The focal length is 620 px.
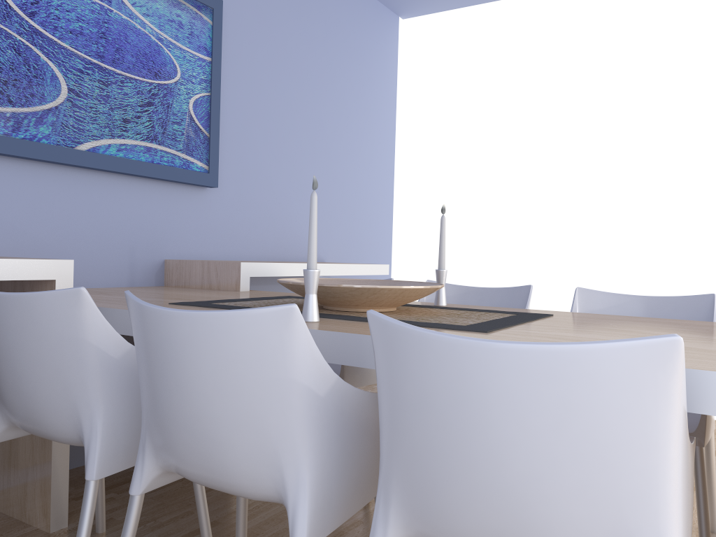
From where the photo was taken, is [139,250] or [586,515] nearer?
[586,515]

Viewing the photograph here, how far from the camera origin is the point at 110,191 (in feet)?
8.44

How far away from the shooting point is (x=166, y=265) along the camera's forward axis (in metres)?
2.82

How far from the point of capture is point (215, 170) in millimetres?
2986

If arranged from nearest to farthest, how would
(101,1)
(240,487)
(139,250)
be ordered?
1. (240,487)
2. (101,1)
3. (139,250)

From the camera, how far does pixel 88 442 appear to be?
4.54 ft

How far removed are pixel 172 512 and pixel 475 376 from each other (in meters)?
1.63

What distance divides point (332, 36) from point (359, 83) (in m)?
0.40

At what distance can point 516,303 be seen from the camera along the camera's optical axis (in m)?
2.35

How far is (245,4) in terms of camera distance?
3.23 m

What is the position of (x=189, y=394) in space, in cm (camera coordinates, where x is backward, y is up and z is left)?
(-112, -23, 31)

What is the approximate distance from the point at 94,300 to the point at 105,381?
1.93 feet

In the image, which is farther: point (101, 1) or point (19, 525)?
point (101, 1)

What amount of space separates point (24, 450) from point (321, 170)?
239 centimetres

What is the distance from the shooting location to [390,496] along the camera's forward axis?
980 millimetres

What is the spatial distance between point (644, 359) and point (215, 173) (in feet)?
8.30

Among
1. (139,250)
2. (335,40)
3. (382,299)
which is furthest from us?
(335,40)

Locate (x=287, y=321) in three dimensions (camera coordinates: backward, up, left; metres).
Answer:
(-1.04, -0.09, 0.12)

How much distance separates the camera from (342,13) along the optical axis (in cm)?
401

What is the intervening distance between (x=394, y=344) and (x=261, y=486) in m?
0.42

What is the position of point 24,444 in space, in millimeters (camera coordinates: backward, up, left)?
(-1972, -559, 1059)

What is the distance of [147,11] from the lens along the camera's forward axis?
2.62 meters

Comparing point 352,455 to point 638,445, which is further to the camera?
point 352,455
